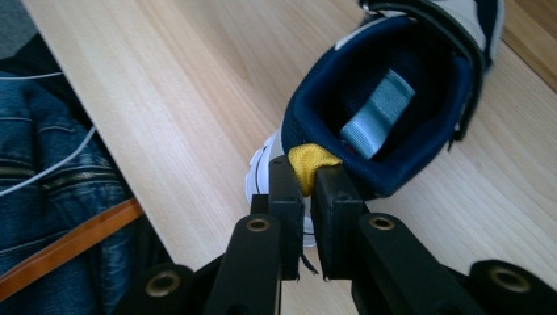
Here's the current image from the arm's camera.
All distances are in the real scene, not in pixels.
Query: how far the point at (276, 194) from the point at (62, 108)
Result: 28.2cm
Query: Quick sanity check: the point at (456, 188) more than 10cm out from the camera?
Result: yes
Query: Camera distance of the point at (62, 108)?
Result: 26.7cm
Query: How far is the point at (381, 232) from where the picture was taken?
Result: 6.6cm
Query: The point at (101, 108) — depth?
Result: 22.9cm
